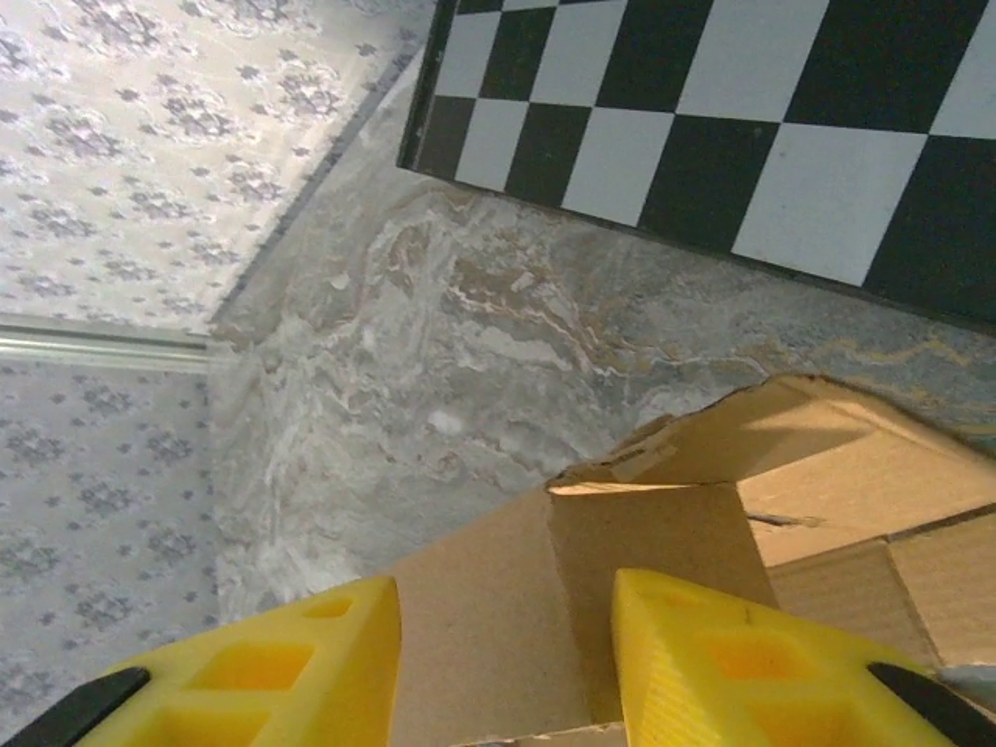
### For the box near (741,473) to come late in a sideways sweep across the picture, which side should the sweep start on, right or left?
left

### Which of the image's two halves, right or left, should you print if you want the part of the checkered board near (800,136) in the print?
right

